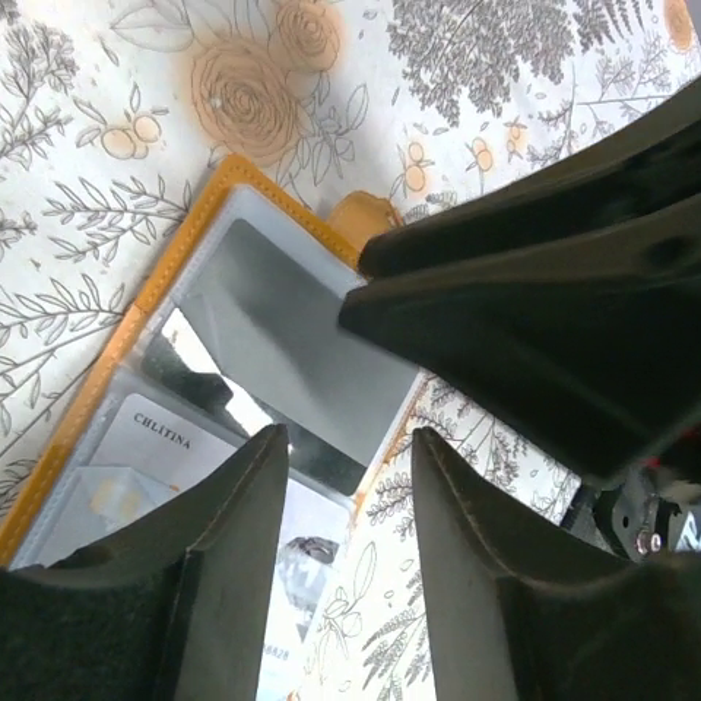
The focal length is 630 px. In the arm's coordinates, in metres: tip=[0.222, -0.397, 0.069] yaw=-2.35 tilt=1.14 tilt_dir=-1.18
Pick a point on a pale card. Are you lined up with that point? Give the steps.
Pale card: at (154, 440)
Going straight down, the gripper lands at: (226, 435)
Gap right in the picture: about -0.027 m
Gap up in the picture: about -0.001 m
Picture right, in the arm's axes = (cos(yaw), sin(yaw)) = (cos(-2.35), sin(-2.35)) = (-0.703, -0.711)
Picture up, in the arm's axes = (-sin(yaw), cos(yaw)) = (0.711, -0.703)
Move = gap right * picture right + gap up * picture up = -0.027 * (-0.703, -0.711) + (-0.001) * (0.711, -0.703) = (0.018, 0.020) m
New position = tip + move = (0.222, -0.397) + (0.018, 0.020) = (0.240, -0.377) m
Length of the move = sqrt(0.018^2 + 0.020^2) = 0.027 m
Lined up (within 0.02 m)? 0.027 >= 0.02, so no
